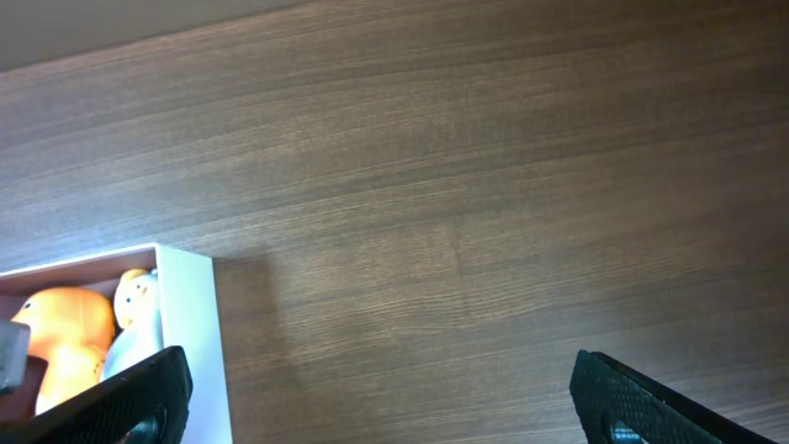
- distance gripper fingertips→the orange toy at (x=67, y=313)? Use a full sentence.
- The gap from the gripper tips to the orange toy at (x=67, y=313) is around 0.370 meters.
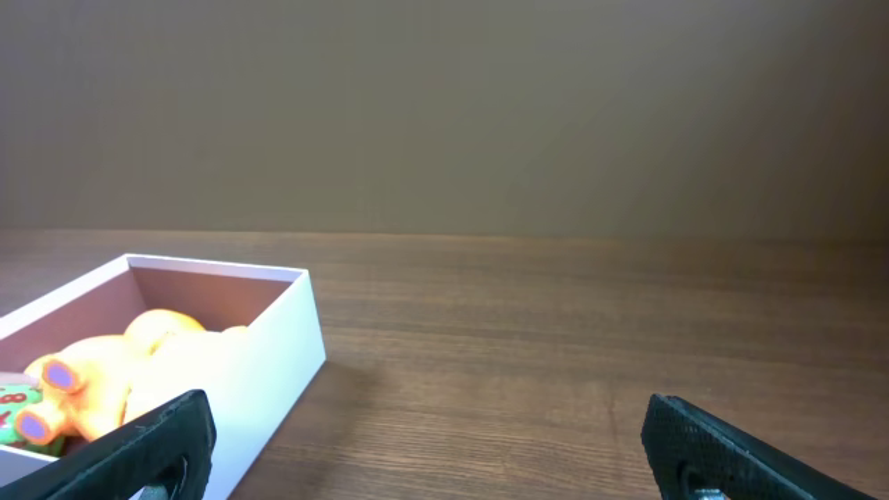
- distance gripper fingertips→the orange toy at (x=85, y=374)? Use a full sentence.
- The gap from the gripper tips to the orange toy at (x=85, y=374) is around 0.286 meters.
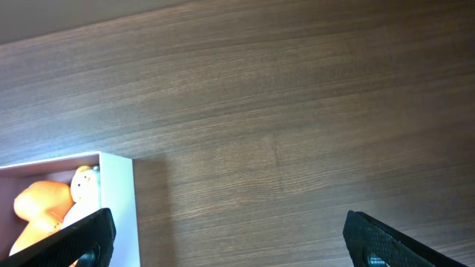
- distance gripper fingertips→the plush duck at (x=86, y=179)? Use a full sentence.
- The gap from the gripper tips to the plush duck at (x=86, y=179) is around 0.339 meters.
